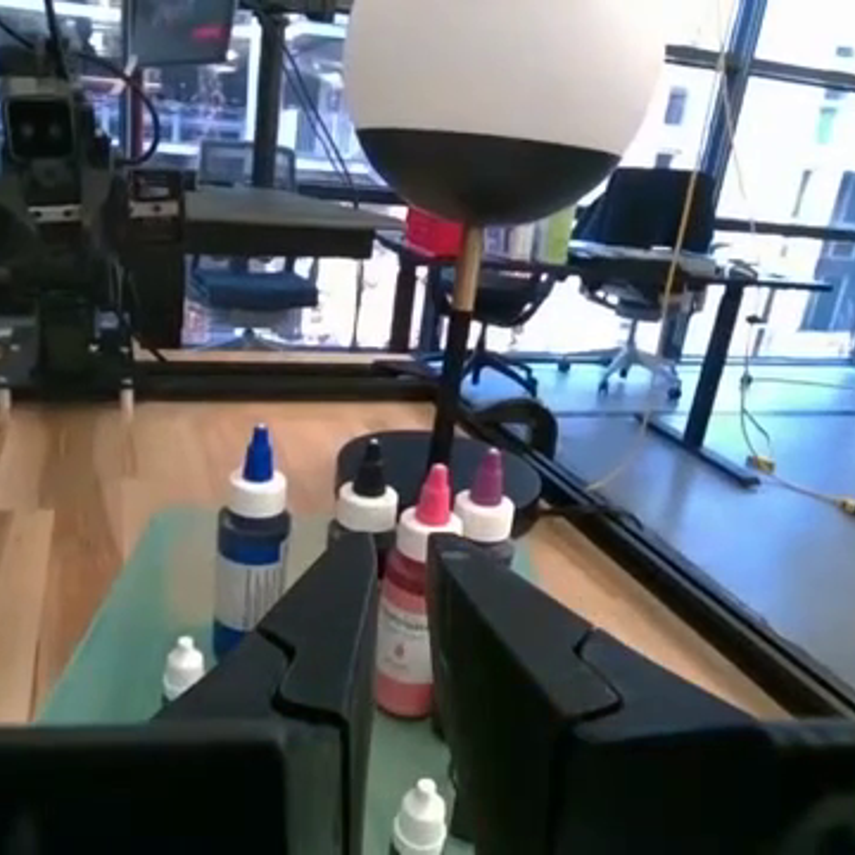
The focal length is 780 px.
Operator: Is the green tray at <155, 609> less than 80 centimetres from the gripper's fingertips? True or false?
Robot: true
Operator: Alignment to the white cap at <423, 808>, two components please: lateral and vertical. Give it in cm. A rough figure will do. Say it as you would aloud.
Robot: right by two centimetres; down by fifteen centimetres
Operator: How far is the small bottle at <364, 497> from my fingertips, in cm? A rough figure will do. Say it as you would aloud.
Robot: twenty-four centimetres
